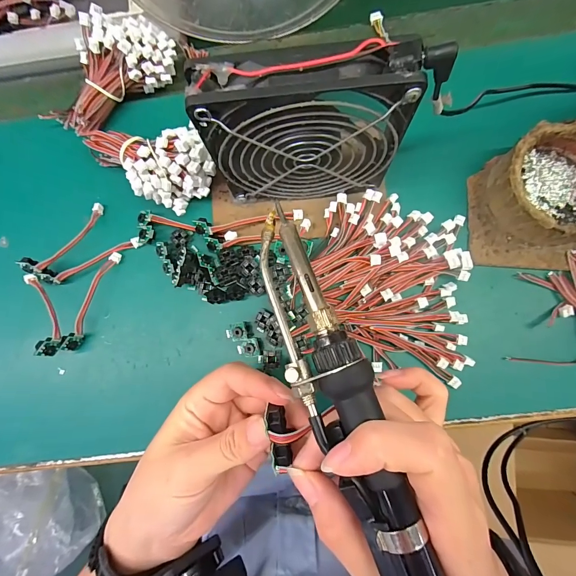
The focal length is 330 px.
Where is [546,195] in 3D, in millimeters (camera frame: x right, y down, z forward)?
(199, -71, 254)

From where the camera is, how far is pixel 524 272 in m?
0.257

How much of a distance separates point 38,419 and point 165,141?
250 millimetres

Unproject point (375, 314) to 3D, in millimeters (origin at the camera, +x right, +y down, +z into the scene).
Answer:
(66, 20, 249)

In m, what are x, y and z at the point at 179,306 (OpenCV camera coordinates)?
(-0.090, 0.015, 0.274)

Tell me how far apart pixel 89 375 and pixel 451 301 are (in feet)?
0.986

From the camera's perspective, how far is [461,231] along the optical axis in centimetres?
26.6

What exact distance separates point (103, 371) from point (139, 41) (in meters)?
0.269

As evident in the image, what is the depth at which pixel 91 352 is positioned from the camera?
10.95 inches

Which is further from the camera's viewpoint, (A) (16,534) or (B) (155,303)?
(A) (16,534)

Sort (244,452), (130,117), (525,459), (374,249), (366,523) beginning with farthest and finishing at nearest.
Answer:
(525,459)
(130,117)
(374,249)
(244,452)
(366,523)

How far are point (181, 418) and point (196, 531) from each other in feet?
0.222

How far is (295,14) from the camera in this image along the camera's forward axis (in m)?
0.283

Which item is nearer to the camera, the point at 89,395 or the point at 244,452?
the point at 244,452

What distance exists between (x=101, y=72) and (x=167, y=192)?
11.9 cm

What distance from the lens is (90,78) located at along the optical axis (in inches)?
10.81

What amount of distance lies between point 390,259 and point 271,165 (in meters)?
0.111

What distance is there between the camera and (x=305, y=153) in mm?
211

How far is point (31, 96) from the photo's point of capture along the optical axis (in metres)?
0.316

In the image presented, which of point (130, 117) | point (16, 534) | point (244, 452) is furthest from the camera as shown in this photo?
point (16, 534)

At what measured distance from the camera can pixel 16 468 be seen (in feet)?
0.886

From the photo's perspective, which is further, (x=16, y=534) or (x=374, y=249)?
(x=16, y=534)

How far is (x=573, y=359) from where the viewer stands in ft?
0.822
